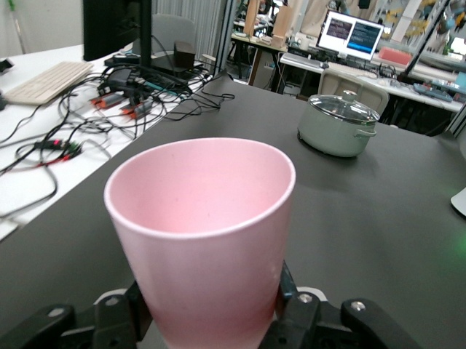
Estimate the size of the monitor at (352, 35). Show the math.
Real span ~ 51.6 cm
Edges: (322, 27), (377, 43)
Span in pixels = sqrt((377 - 322)**2 + (43 - 27)**2) = 57 px
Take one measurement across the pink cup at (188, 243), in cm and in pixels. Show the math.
Real span ~ 5.5 cm
Edges: (121, 243), (285, 243)
Span in pixels = 285 - 121 = 164 px
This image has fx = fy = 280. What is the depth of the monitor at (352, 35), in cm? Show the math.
Depth = focal length * real span / span in pixels = 280 * 51.6 / 57 = 253.5 cm
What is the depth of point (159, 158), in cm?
13.1
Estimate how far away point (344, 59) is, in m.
2.630
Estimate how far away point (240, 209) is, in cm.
14.4
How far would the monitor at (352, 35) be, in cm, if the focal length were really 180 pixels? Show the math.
Depth = focal length * real span / span in pixels = 180 * 51.6 / 57 = 162.9 cm
